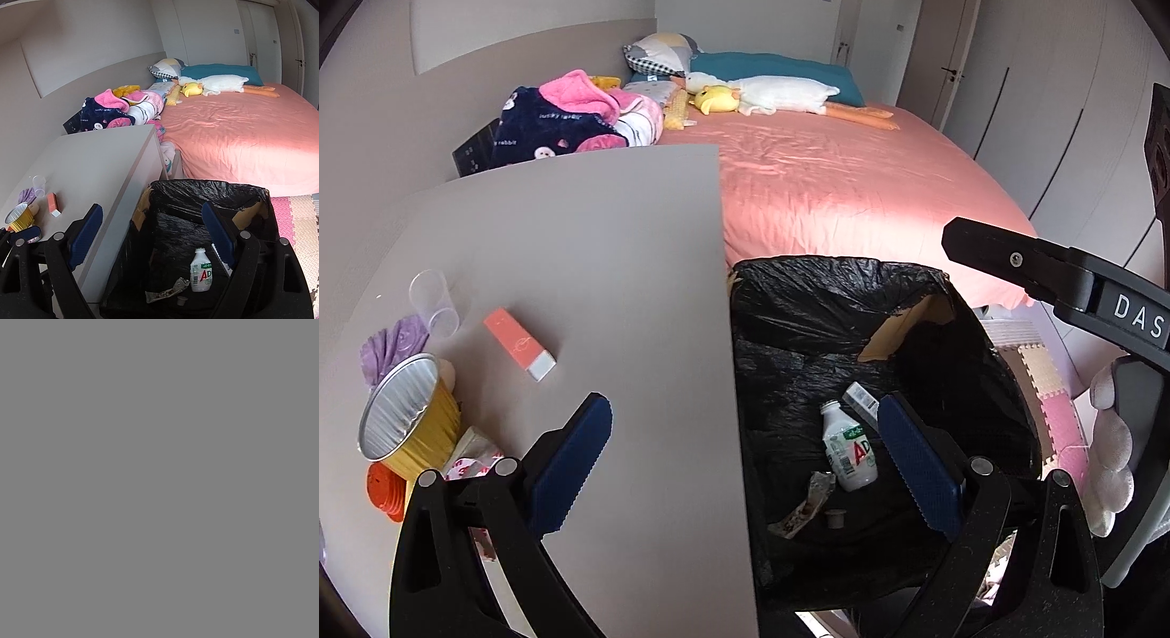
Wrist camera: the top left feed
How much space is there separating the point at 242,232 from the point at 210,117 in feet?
3.388

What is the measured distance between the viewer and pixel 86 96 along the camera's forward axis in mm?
764

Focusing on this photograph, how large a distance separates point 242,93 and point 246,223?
1350 mm

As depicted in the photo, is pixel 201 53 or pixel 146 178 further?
pixel 201 53

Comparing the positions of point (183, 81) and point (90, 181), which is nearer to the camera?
point (90, 181)

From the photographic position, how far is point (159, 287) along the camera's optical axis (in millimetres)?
320

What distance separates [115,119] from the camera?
25.44 inches

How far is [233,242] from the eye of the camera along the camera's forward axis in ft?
0.215

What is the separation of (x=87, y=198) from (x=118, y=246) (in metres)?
0.122

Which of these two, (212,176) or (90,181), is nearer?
(90,181)

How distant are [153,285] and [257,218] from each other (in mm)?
357

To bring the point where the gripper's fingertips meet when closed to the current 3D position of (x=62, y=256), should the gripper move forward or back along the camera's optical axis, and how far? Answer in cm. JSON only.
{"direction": "back", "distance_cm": 7.5}

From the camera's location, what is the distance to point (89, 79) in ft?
2.510

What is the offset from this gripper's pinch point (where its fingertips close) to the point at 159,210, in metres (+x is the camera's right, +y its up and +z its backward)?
(0.007, -0.115, -0.320)

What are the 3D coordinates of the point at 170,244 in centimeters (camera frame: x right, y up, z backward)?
(3.8, -26.8, -41.8)

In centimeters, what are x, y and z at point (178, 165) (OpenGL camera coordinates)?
(10.3, -3.2, -81.4)

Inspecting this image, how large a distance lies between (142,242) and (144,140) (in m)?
0.273

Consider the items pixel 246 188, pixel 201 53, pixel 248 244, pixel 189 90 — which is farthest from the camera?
pixel 201 53

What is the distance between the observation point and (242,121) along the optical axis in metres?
0.888

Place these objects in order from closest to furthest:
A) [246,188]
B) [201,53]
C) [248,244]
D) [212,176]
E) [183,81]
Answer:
[248,244] < [246,188] < [212,176] < [183,81] < [201,53]

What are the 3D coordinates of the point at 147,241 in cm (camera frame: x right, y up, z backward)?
(-3.1, -23.2, -38.4)

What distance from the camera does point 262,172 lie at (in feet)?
2.467

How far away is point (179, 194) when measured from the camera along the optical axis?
0.389 metres

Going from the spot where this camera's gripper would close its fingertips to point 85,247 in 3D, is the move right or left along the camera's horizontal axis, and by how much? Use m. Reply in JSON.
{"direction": "left", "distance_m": 0.041}

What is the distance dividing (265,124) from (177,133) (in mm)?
620

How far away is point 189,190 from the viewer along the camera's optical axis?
374mm

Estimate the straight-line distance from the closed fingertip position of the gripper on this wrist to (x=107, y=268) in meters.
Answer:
0.219
